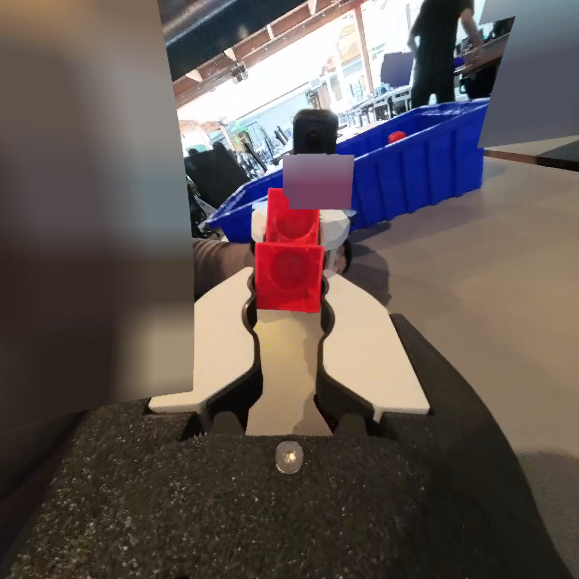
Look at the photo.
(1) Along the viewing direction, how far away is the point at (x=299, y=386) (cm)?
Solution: 19.9
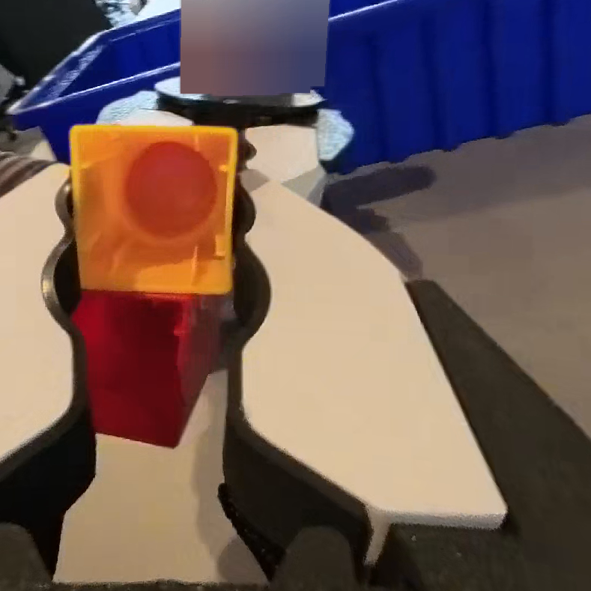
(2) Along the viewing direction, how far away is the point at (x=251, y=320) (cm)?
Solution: 10.2
